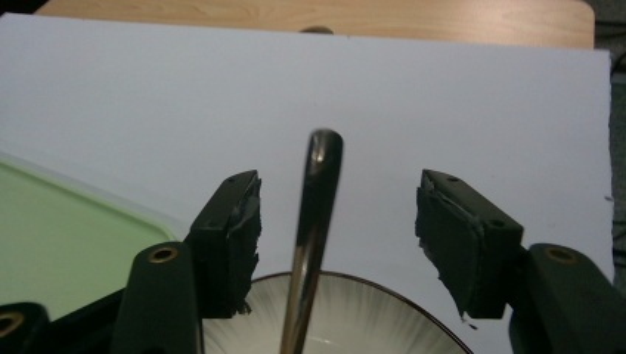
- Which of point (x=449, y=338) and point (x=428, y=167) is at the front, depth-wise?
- Point (x=449, y=338)
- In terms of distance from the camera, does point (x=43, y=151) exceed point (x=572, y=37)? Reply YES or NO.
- YES
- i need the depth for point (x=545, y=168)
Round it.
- 20 centimetres
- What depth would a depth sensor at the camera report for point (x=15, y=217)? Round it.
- 27 centimetres
